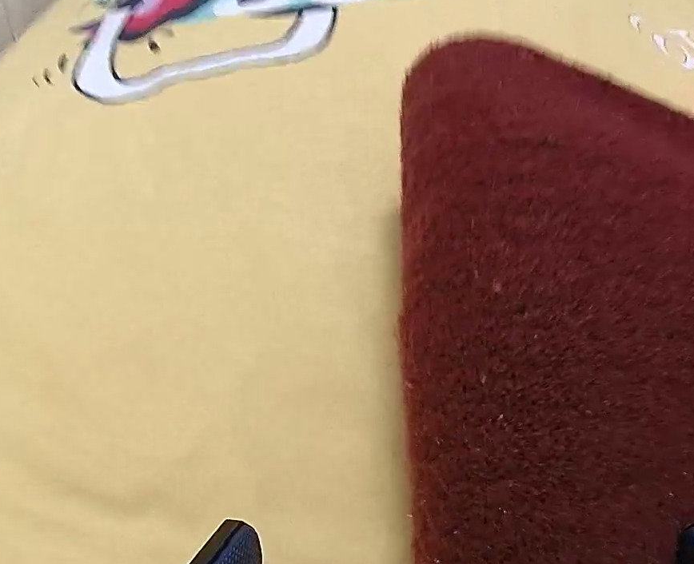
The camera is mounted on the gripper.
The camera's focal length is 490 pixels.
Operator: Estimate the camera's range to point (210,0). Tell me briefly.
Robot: Estimated at 44.6 centimeters.
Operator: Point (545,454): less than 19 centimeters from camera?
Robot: Yes
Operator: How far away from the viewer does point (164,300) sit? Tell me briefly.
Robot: The camera is 20.6 centimeters from point (164,300).
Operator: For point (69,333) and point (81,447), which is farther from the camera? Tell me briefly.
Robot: Point (69,333) sits farther back.
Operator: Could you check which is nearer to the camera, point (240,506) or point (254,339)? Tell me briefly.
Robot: Point (240,506) is closer to the camera.
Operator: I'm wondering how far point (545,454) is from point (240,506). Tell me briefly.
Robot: My estimate is 10.4 centimeters.
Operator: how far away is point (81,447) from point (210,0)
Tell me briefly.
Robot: It's about 45.2 centimeters.
